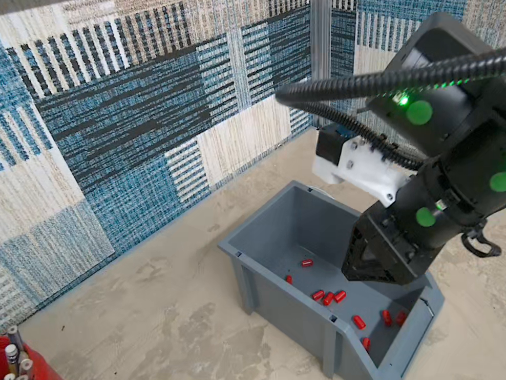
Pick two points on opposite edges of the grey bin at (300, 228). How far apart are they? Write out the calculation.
Real span ≈ 25.0 cm
Opposite edges: (248, 219), (415, 352)
Span in pixels = √((415 − 248)² + (352 − 219)²) = 213 px
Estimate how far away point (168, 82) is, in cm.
56.0
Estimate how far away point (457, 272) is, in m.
0.52
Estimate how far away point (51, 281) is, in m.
0.52
